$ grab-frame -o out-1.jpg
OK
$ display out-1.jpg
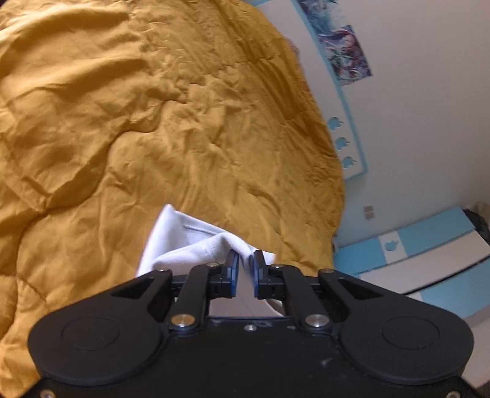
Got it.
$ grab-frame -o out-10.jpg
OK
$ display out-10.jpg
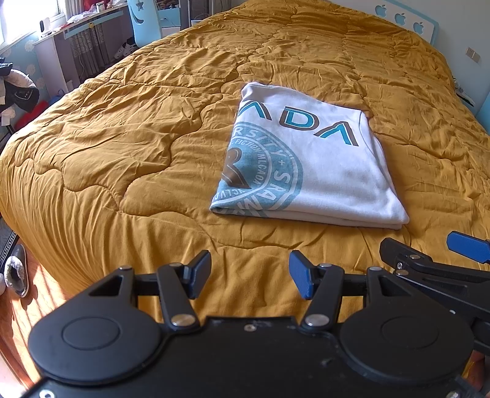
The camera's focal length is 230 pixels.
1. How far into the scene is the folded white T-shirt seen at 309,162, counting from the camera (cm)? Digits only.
29.7
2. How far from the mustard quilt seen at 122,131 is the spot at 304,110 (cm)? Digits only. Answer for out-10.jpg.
33.6
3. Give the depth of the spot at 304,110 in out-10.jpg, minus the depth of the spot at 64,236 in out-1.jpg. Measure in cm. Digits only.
28.7
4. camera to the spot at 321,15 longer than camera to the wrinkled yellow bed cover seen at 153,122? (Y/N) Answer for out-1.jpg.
Y
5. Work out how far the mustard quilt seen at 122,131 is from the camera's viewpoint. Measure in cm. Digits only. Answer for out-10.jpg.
33.1
